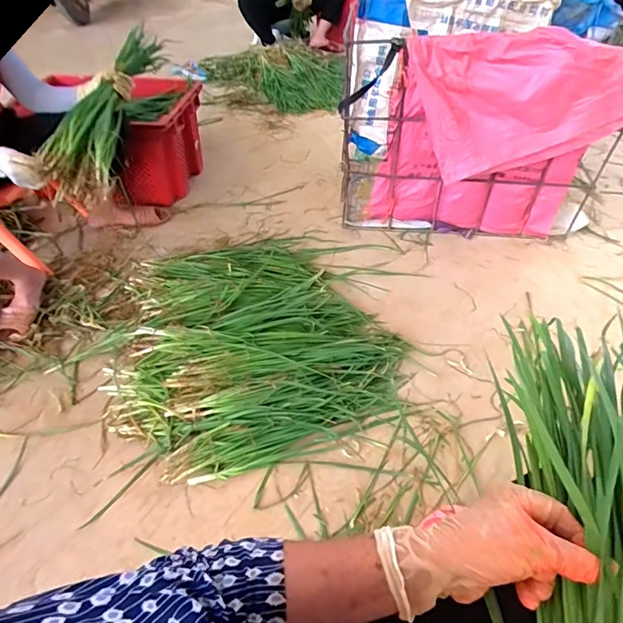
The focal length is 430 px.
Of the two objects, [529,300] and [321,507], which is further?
[529,300]

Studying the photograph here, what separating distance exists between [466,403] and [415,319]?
0.914ft

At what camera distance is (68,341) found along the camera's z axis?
1.156m

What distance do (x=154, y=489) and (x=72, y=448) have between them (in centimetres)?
22.4

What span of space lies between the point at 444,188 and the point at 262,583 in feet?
4.144

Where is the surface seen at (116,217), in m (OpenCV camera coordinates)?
(-0.546, -0.262, 1.208)

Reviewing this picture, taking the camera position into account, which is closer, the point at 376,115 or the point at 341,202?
the point at 341,202

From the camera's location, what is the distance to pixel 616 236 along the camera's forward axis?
58.27 inches

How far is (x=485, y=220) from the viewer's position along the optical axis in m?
1.418

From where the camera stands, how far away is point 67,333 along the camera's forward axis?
117.9cm

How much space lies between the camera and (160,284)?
1.185m

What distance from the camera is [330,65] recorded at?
2265mm

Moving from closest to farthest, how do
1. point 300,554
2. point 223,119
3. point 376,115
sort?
point 300,554 → point 376,115 → point 223,119

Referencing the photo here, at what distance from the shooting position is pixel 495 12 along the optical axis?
55.91 inches

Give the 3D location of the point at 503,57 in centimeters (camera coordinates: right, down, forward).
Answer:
(47.0, -62.3, 105.7)

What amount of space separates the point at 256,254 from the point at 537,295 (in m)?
0.842

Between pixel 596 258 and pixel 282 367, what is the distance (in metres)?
1.092

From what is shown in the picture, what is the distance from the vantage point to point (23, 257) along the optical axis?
116.9 centimetres

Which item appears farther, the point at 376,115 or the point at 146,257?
the point at 376,115

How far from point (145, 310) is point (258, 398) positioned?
1.435 feet

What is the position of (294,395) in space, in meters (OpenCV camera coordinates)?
(-0.038, 0.192, 0.981)

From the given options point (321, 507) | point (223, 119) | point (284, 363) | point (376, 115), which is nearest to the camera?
point (321, 507)

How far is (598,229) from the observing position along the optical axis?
4.939 feet
